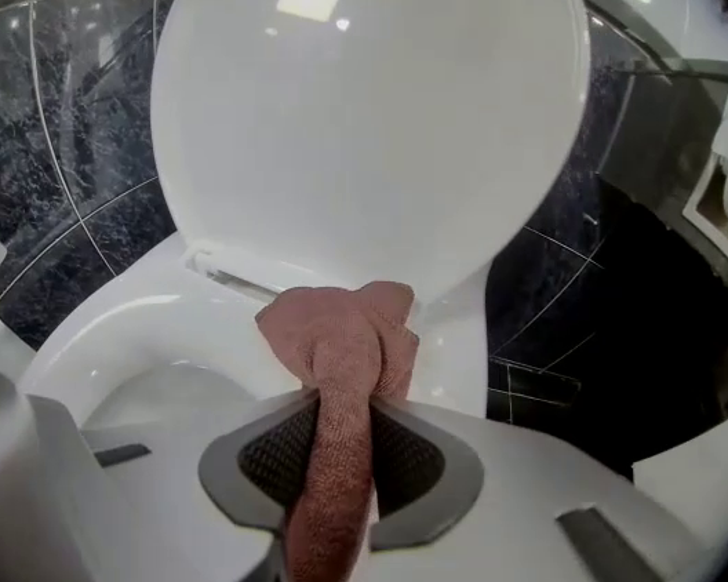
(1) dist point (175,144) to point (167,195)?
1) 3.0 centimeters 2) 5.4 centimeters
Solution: 2) 5.4 centimeters
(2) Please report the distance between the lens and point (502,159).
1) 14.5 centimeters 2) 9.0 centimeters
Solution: 2) 9.0 centimeters
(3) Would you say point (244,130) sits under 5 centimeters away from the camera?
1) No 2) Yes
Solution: 1) No
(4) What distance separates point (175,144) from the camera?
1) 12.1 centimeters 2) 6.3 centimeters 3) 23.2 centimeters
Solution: 1) 12.1 centimeters
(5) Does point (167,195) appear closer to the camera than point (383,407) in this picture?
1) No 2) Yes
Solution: 1) No
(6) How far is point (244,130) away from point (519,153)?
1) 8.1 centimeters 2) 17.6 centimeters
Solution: 2) 17.6 centimeters
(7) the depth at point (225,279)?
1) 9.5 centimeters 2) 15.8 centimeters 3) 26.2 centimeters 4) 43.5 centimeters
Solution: 2) 15.8 centimeters
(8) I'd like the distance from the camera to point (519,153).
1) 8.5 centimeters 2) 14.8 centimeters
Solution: 1) 8.5 centimeters
